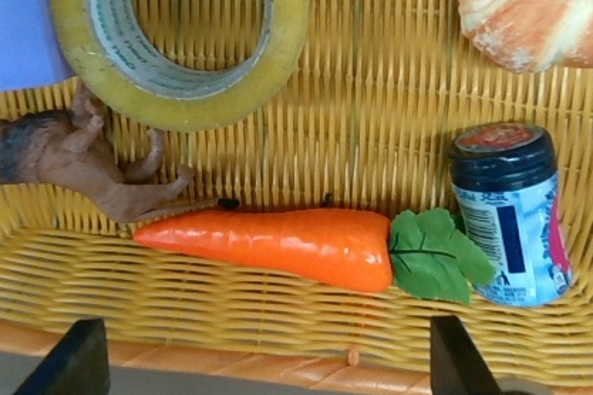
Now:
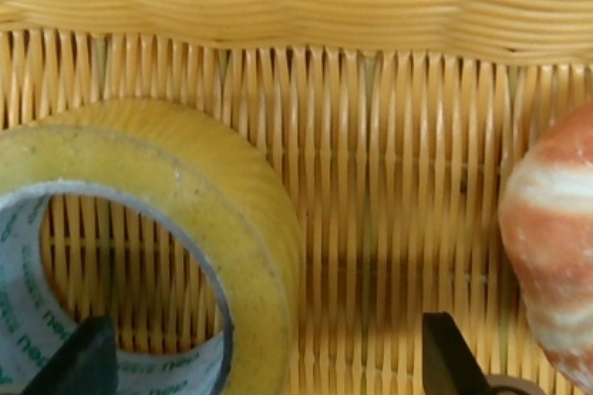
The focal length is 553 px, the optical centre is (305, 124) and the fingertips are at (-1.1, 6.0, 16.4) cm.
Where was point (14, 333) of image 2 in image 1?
[122, 36]
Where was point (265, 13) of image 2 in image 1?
out of view
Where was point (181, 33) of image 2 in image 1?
out of view
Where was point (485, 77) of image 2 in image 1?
out of view
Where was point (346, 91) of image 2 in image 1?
out of view
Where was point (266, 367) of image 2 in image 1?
[292, 27]
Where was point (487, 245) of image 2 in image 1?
out of view
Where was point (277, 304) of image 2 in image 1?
out of view
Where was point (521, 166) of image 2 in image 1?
out of view
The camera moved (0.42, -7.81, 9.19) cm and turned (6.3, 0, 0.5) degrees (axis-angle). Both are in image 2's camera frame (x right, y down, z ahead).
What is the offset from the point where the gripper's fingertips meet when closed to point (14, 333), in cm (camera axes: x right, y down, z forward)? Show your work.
In image 1: (122, 36)
Lens distortion: small
Corrected for the turn = (122, 36) rotated by (-6.3, 0, -0.5) degrees = (124, 99)
Disparity in y = 99 − 333 = -234 px
Pixels from centre = 99 − 124 = -25 px
Depth = (focal length × move down − pixels from centre × move ahead) / disparity = (553 × (-7.81) − (-25) × 9.19) / (-234) = (-4318.93 − (-229.75)) / (-234) = -4089.18 / (-234) = 17.5 cm
Right of the camera = (x − centre x) × depth / focal length = (14 − 305) × 17.5 / 553 = -9.2 cm
Down from the camera = (y − centre y) × depth / focal length = (333 − 124) × 17.5 / 553 = 6.6 cm
From the fingertips = (right, down, depth) − fingertips = (-9.2, 6.6, 17.5) − (-1.1, 6.0, 16.4) = (-8.1, 0.6, 1.1) cm
Is that point where the fingertips would close? no
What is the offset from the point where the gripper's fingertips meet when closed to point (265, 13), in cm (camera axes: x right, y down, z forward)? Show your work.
In image 1: out of view, so can't triangulate
Depth ≈ 15.1 cm
Right of the camera = (x − centre x) × depth / focal length = (265 − 305) × 15.1 / 553 = -1.1 cm
Down from the camera = (y − centre y) × depth / focal length = (13 − 124) × 15.1 / 553 = -3.0 cm
From the fingertips = (right, down, depth) − fingertips = (-1.1, -3.0, 15.1) − (-1.1, 6.0, 16.4) = (0.0, -9.0, -1.3) cm
Is that point where the fingertips would close? no
